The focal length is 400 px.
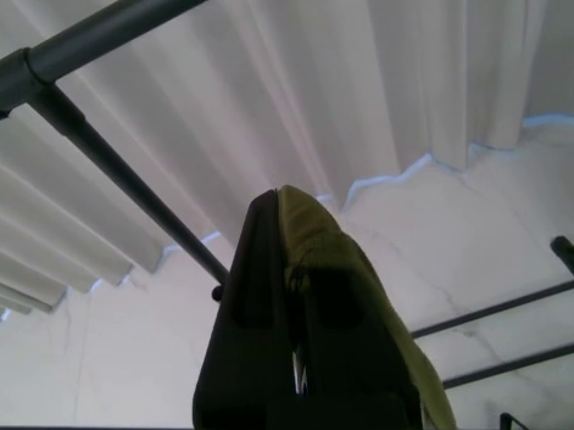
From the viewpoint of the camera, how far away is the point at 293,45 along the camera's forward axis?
0.981m

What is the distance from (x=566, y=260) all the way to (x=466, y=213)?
28.6 centimetres

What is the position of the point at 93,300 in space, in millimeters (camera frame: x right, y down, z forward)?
(-815, 360, 1575)

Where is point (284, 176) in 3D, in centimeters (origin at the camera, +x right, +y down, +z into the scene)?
(-1.1, -13.5, 136.7)

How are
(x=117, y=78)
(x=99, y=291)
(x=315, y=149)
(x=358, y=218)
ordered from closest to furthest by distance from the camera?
1. (x=117, y=78)
2. (x=315, y=149)
3. (x=358, y=218)
4. (x=99, y=291)

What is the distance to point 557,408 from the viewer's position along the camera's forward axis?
983mm

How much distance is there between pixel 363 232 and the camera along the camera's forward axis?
1381 mm

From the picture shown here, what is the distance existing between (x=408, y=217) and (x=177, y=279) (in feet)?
2.901

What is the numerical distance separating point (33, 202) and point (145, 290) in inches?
21.47

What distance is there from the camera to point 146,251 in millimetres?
1525

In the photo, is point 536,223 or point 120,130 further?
point 536,223

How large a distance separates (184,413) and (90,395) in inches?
16.27

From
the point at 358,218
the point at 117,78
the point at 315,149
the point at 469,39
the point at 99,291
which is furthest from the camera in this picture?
the point at 99,291

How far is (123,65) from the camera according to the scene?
0.912 meters

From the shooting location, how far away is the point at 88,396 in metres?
1.349

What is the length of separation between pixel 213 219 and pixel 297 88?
559mm

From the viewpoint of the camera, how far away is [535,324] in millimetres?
1087

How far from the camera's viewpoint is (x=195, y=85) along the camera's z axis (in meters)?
1.019

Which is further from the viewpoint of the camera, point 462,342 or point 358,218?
point 358,218

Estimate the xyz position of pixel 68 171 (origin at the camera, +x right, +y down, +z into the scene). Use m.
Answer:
(-0.675, -0.136, 1.150)

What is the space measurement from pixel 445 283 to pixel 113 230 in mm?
1119

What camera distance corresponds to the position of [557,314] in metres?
1.084

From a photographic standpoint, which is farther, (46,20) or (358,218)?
(358,218)
